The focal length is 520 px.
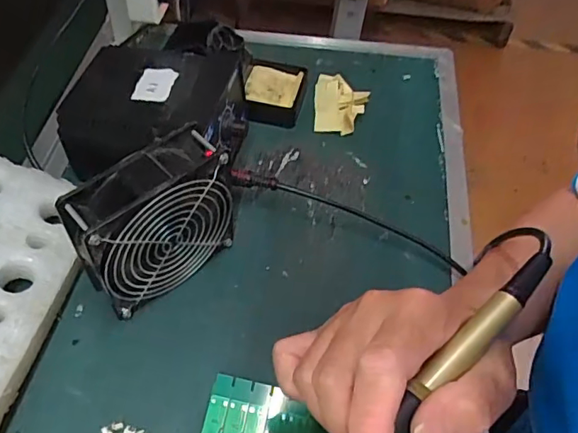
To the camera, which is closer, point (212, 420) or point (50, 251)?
point (212, 420)

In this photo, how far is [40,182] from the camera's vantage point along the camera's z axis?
0.425m

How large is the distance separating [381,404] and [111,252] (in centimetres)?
21.0

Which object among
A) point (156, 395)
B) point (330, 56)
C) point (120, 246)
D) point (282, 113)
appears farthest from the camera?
point (330, 56)

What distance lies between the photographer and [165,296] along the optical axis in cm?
41.2

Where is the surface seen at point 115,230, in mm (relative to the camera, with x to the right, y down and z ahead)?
(-113, 9, 325)

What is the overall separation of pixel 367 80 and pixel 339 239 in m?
0.226

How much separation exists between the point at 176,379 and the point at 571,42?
87.85 inches

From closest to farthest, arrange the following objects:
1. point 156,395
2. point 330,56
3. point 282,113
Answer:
point 156,395 < point 282,113 < point 330,56

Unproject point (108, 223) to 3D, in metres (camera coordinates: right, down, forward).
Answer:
(-0.115, 0.005, 0.319)

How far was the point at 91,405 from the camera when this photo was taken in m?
0.358

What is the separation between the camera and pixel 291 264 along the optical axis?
0.452 meters

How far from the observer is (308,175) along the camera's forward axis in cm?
51.2

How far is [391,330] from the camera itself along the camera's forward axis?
22.3cm

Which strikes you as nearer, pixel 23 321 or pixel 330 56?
pixel 23 321

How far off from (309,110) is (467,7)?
5.469 ft

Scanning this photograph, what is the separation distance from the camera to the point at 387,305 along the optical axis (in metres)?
0.246

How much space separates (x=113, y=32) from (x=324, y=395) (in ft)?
1.767

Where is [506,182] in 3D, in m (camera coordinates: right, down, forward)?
(0.663, -0.103, 1.673)

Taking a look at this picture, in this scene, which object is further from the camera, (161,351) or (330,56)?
(330,56)

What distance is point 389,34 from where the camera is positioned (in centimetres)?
185.8

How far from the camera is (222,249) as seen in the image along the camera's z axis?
0.444 m

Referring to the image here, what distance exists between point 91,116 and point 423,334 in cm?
32.3
